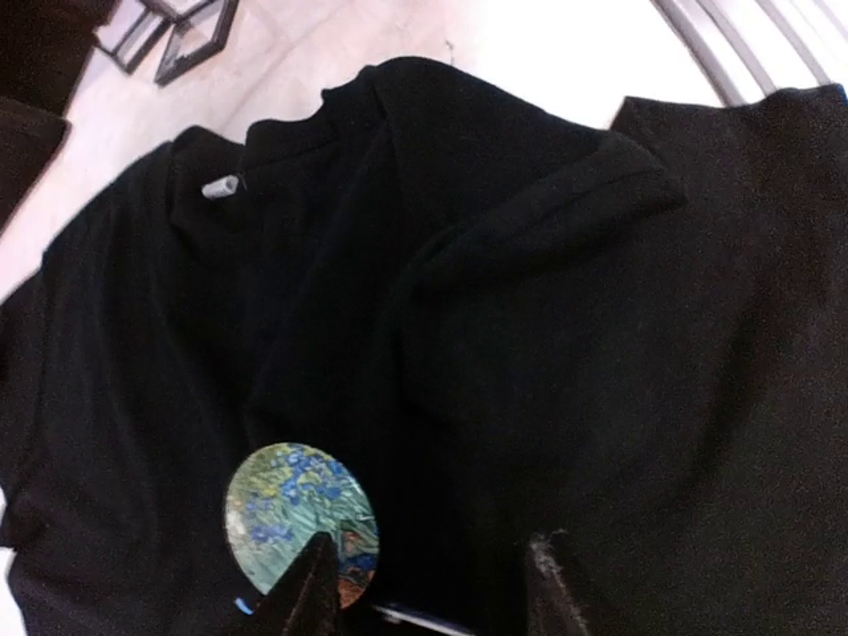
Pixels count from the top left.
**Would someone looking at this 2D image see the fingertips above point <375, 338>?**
No.

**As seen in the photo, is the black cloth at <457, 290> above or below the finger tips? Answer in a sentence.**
In the photo, the black cloth at <457, 290> is above the finger tips.

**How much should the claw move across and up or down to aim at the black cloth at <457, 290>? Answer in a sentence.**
Slide 1.0 centimetres right and 2.6 centimetres up.

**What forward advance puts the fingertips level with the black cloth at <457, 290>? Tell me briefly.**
8.3 centimetres.

